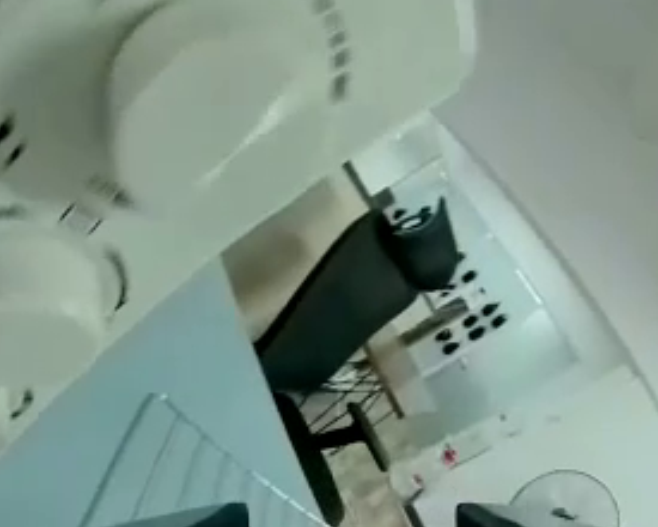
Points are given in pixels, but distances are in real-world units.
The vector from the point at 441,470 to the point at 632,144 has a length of 3.3 meters.
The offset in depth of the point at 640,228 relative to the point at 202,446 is 2.1 meters.
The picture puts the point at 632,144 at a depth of 2.6 meters.
